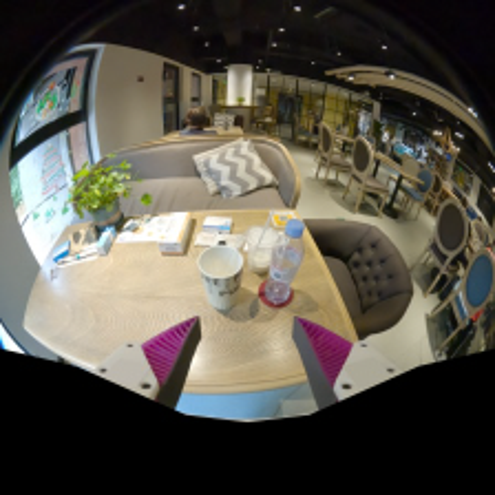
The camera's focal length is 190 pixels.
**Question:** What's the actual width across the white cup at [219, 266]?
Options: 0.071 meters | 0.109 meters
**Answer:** 0.071 meters

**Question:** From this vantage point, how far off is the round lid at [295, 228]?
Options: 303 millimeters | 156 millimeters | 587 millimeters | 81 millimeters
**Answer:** 303 millimeters

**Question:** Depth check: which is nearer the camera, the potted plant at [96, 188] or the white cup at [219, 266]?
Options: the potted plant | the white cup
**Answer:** the white cup

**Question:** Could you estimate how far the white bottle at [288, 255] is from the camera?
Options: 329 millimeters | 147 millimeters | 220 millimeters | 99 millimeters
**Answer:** 329 millimeters

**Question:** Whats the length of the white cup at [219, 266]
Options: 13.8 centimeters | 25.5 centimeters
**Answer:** 13.8 centimeters

